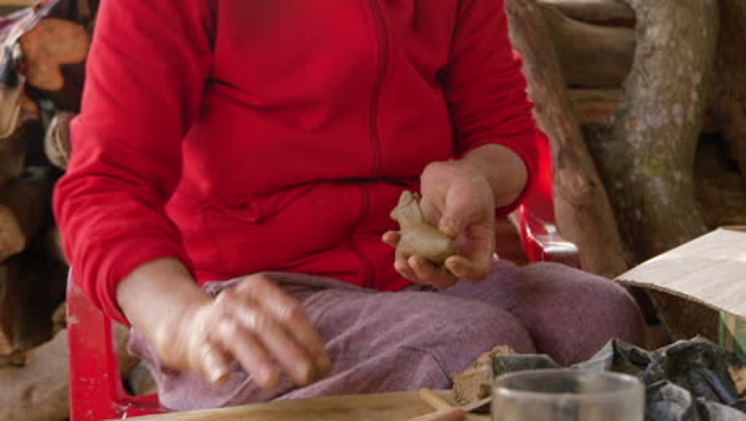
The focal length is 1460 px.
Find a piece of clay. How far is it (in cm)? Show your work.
Position in the image: (420, 233)
Edges: (399, 198), (442, 265)
Span in pixels = √((442 − 399)² + (265 − 198)²) = 80 px
Real span ≈ 8.3 cm
Depth = focal length × real span ÷ span in pixels = 1460 × 8.3 ÷ 80 = 151.5 cm
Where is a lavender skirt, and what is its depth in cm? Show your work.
Position in the image: (426, 334)
Edges: (153, 372), (632, 300)
Span in pixels = √((632 − 153)² + (372 − 300)²) = 484 px
Real span ≈ 51.4 cm
Depth = focal length × real span ÷ span in pixels = 1460 × 51.4 ÷ 484 = 155.0 cm
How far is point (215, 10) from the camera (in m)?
1.641
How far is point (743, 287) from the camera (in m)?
1.374
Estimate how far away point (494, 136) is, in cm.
187.4
